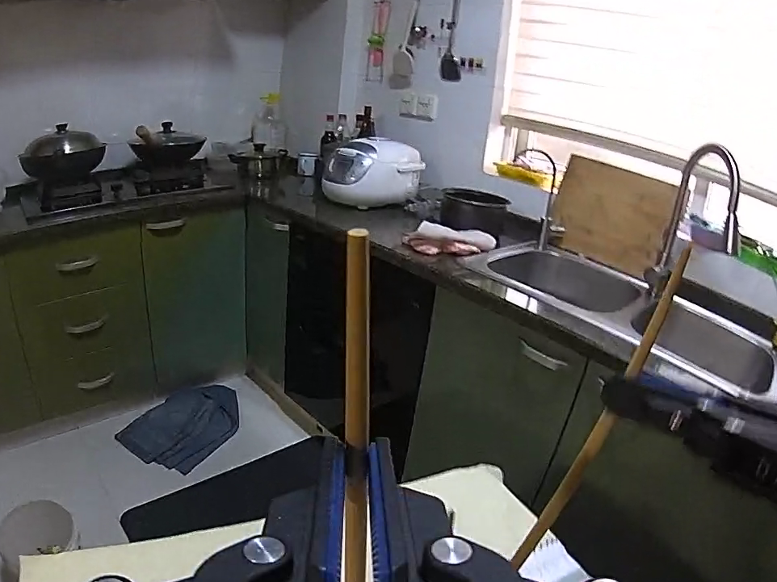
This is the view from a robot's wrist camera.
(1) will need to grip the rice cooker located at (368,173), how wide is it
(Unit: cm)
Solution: 30.3 centimeters
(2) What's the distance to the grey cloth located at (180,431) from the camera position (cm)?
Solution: 172.2 centimeters
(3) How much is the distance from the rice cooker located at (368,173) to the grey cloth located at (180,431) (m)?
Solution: 1.117 meters
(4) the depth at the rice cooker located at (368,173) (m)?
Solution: 1.477 meters
